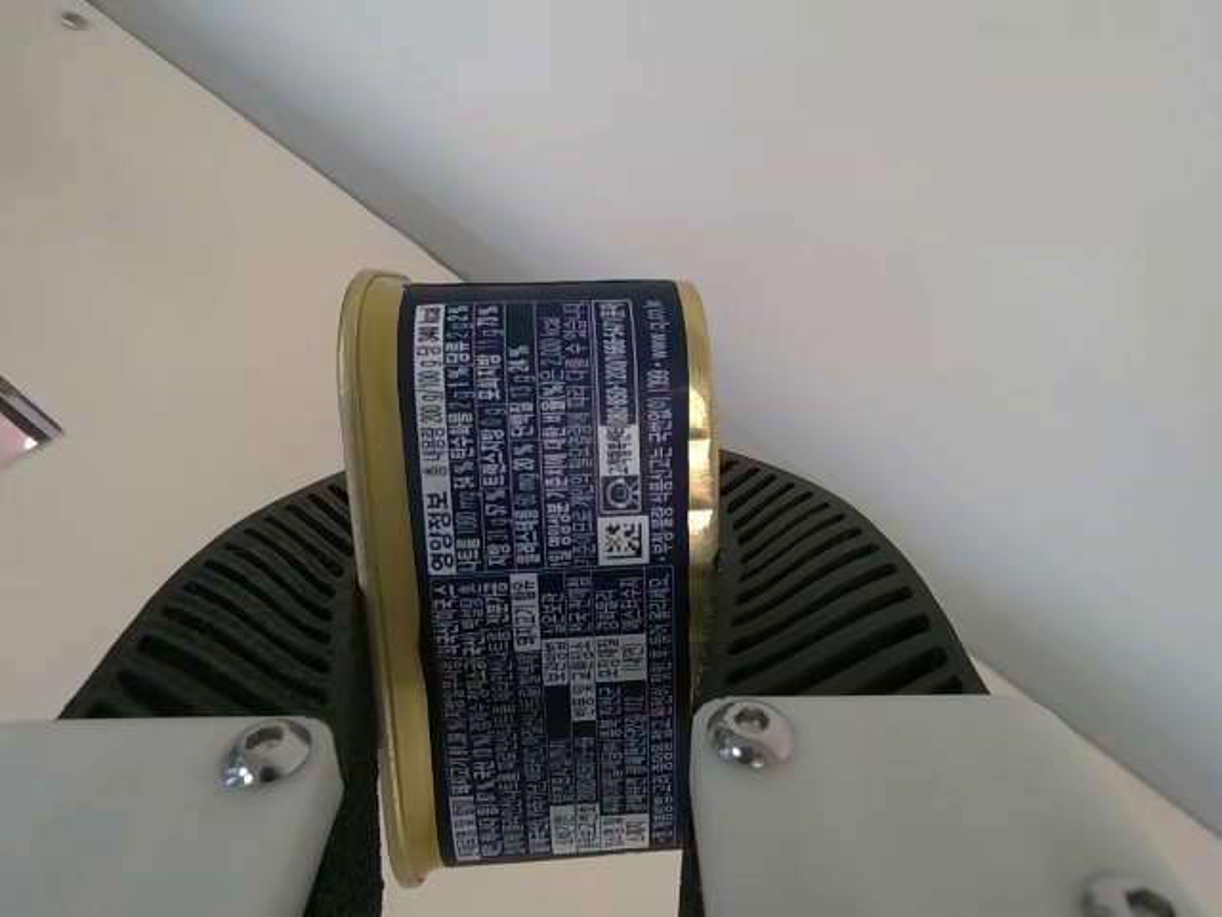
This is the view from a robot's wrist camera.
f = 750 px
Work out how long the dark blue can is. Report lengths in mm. 74 millimeters
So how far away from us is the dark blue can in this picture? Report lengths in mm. 91 millimeters
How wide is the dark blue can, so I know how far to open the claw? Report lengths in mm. 42 millimeters
